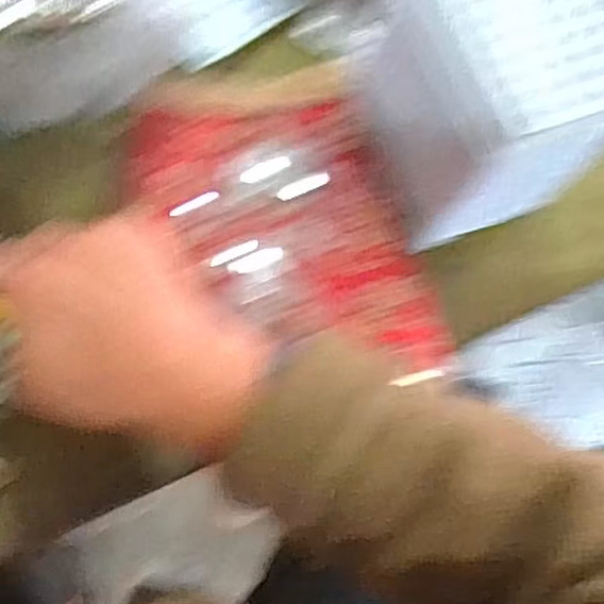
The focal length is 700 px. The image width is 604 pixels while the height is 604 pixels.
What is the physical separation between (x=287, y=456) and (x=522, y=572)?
9.7 centimetres

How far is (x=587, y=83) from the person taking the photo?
427mm

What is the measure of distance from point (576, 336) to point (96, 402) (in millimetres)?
826

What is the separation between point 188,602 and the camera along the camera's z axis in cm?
46.7

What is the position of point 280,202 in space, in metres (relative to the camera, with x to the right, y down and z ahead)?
(-0.018, -0.059, 0.479)

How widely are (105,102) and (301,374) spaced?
25.0 cm

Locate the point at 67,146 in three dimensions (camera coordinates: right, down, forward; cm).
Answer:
(-14.8, -9.3, 44.8)

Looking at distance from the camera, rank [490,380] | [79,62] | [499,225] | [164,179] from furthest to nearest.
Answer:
[490,380] → [499,225] → [164,179] → [79,62]

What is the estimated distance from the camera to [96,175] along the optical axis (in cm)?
44.6

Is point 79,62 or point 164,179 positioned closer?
point 79,62

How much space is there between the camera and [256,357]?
0.975 feet

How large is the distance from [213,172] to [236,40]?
9.8 cm

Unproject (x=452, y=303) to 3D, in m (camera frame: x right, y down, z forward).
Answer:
(0.099, 0.007, 0.513)

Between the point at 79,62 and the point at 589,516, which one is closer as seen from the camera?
the point at 589,516

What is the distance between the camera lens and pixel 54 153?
0.446m

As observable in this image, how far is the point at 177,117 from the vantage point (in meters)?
0.477

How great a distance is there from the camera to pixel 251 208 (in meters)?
0.473

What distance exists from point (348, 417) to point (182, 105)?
282 millimetres

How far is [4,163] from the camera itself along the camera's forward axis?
1.446 ft

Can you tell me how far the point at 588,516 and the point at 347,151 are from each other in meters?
0.298

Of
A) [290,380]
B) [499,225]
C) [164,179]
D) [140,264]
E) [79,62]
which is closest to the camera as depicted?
[290,380]

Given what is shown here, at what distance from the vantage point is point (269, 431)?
280mm
